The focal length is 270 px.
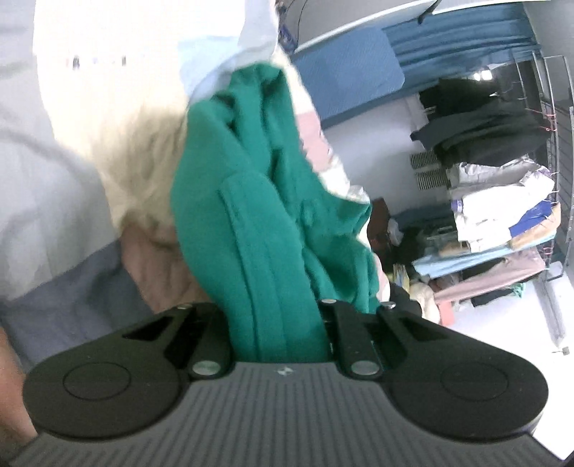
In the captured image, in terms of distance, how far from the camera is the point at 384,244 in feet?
7.258

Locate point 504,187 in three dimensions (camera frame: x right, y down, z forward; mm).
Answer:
(1270, -241, 1168)

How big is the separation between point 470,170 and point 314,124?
134.1cm

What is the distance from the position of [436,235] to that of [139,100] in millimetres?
1959

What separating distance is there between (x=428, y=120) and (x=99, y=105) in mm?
2254

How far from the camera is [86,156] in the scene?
221mm

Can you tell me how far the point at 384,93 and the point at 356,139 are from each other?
1098 mm

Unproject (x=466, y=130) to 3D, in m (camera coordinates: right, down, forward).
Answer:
(0.985, -0.539, 1.156)

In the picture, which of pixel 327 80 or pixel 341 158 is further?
pixel 341 158

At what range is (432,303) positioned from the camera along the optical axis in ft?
6.662

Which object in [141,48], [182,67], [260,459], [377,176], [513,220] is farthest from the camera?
[377,176]

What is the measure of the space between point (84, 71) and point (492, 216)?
1.812 m

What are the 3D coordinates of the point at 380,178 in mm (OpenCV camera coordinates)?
(914, -489, 2467)

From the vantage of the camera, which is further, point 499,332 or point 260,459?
point 499,332

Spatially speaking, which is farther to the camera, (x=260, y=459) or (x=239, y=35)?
(x=239, y=35)

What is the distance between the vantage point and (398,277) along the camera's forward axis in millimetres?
2008

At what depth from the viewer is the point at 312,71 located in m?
1.247

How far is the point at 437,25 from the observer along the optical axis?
1.390m

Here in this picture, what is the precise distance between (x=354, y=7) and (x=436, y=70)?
3.623 ft

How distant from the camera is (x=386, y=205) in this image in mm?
2526

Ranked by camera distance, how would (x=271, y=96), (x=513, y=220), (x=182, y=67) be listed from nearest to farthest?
(x=182, y=67) < (x=271, y=96) < (x=513, y=220)

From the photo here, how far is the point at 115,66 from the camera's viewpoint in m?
0.258

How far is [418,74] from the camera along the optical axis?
171.7 centimetres
